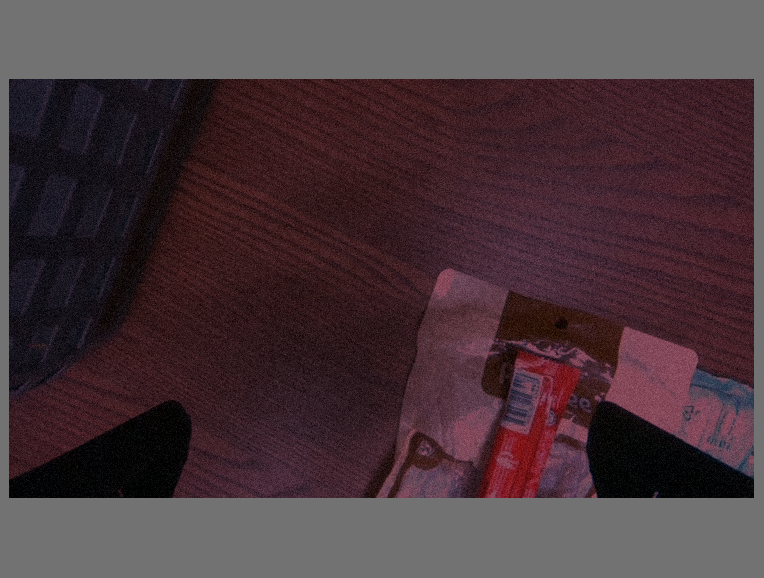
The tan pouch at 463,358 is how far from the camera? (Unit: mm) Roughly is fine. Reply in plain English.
The range from the camera to the tan pouch at 463,358 is 235 mm.
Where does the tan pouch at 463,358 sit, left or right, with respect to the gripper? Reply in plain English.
Horizontally, the tan pouch at 463,358 is offset from the gripper to the right.
